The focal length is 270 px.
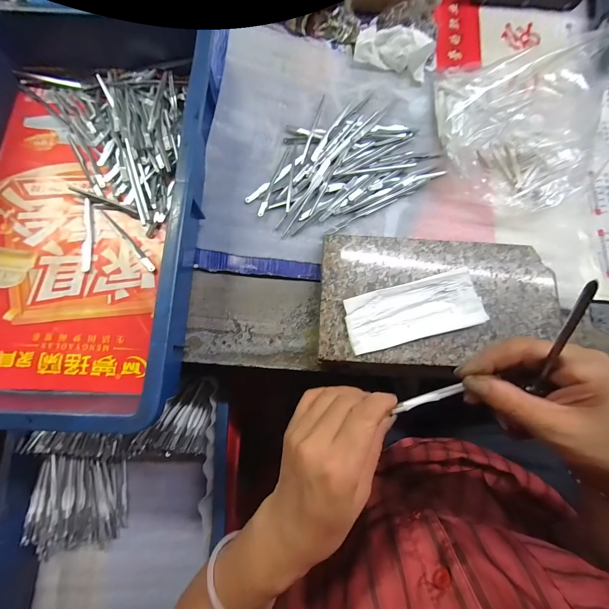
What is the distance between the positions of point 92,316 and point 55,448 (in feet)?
0.78

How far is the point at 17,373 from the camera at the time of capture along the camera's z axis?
281 mm

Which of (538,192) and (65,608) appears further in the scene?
(65,608)

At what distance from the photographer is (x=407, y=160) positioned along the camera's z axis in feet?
1.13

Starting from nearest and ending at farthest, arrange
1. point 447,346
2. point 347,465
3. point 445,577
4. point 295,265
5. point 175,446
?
point 347,465 < point 445,577 < point 447,346 < point 295,265 < point 175,446

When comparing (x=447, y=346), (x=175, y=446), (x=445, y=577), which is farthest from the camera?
(x=175, y=446)

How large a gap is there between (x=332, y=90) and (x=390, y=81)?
0.08 metres

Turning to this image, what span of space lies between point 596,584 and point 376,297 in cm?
25.0

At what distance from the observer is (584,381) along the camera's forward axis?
164mm

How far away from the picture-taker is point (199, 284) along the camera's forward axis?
312 mm

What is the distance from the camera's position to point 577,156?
12.04 inches

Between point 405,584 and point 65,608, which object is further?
point 65,608

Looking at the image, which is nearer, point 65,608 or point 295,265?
point 295,265

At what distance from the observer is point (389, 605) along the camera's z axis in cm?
18.5

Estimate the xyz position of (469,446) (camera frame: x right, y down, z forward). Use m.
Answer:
(0.210, 0.181, 0.348)

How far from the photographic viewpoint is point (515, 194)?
0.33 meters

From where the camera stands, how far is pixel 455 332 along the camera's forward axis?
272 millimetres

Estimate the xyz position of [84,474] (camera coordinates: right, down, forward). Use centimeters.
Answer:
(-32.3, 24.9, 40.1)

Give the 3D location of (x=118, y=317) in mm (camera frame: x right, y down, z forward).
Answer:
(-206, 14, 302)

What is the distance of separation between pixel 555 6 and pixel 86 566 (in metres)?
1.07

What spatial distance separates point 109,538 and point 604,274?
0.74 metres

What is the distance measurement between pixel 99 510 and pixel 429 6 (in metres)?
0.84

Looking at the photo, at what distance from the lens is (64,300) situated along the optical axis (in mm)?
299
